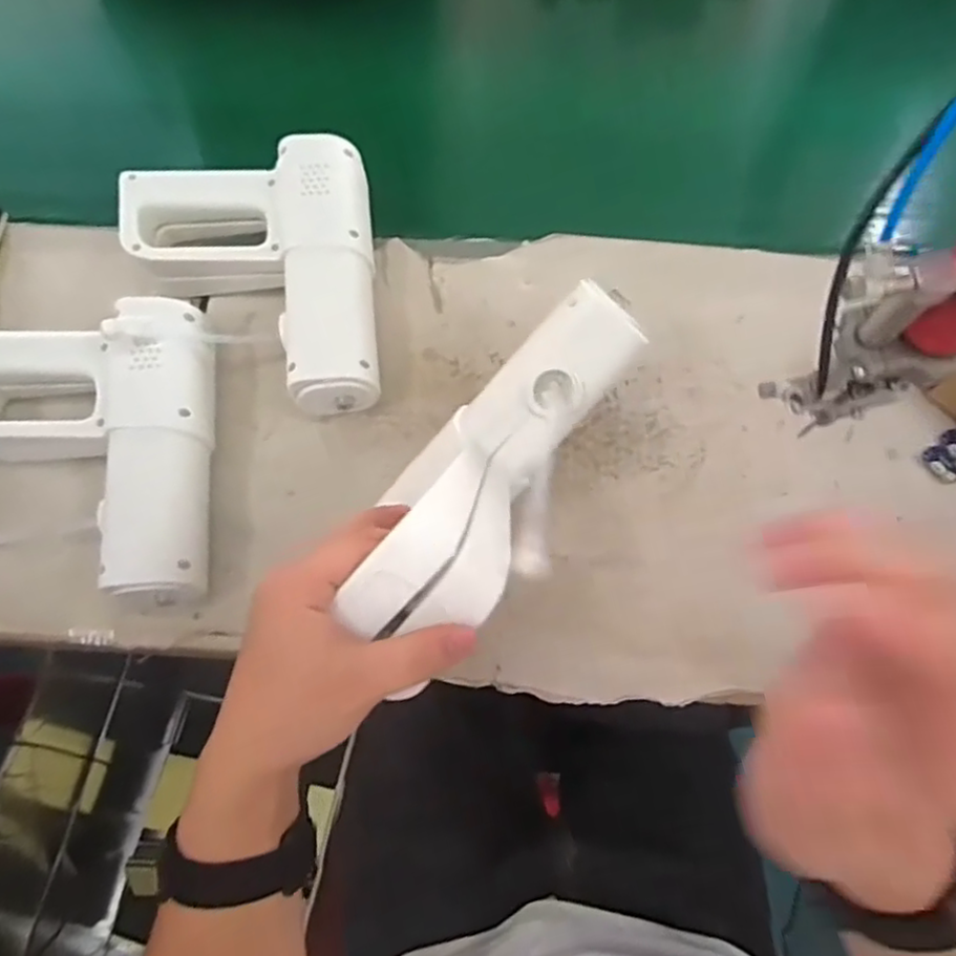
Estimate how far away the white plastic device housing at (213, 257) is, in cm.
54.5
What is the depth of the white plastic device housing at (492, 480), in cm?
37.1
